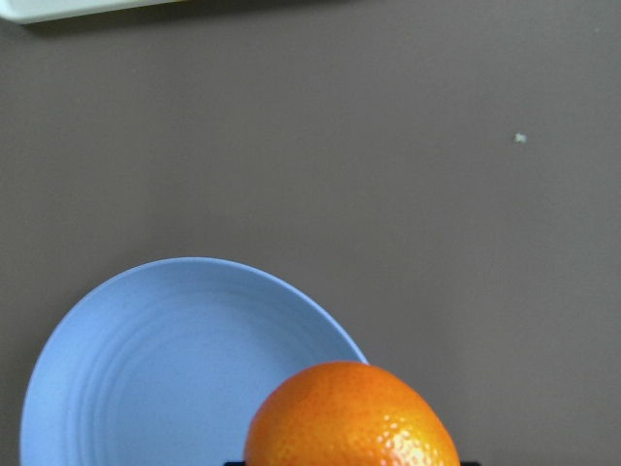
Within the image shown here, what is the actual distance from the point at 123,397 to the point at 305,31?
0.257 meters

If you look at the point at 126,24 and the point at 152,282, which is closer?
the point at 152,282

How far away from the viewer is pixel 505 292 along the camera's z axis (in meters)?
0.248

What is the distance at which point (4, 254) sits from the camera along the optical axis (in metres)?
0.316

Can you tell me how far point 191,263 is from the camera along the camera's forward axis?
0.252 metres

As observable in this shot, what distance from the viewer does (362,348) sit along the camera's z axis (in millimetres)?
262

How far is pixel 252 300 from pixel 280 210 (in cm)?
5.7

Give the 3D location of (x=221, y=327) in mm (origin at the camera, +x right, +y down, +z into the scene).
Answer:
(-55, 59, 274)

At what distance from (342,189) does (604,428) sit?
190 millimetres

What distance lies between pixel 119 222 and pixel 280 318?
0.423 feet

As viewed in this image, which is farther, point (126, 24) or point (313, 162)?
point (126, 24)

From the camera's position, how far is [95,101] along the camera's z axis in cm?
30.5

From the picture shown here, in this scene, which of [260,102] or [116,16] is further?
[116,16]

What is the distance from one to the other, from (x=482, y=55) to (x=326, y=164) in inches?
4.24

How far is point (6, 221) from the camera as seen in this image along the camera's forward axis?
0.317m

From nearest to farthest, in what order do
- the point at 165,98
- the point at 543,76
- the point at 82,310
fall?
1. the point at 543,76
2. the point at 82,310
3. the point at 165,98

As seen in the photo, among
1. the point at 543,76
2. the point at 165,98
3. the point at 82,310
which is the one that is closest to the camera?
the point at 543,76

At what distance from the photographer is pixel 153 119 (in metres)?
0.296

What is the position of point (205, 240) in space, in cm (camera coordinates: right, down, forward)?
(-6.8, 0.6, 28.5)

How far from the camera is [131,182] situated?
0.975ft

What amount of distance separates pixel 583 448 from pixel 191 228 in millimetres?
255

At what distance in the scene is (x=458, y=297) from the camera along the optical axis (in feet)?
0.829

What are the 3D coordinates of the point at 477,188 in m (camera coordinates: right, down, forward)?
(0.094, -0.024, 0.253)
